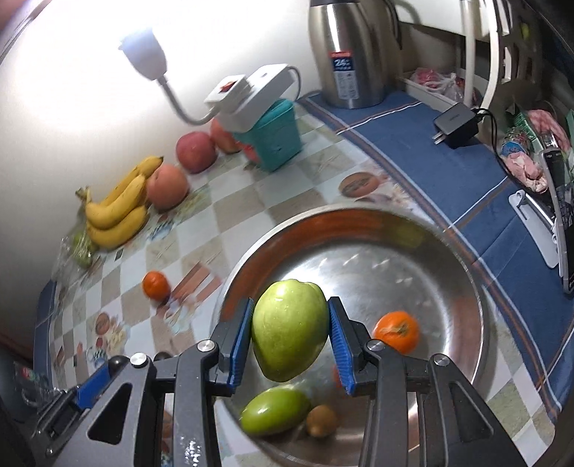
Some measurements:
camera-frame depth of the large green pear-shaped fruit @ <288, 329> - 0.093 m
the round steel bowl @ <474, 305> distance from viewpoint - 0.130 m
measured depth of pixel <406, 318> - 0.145 m
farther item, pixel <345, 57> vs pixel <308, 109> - pixel <308, 109>
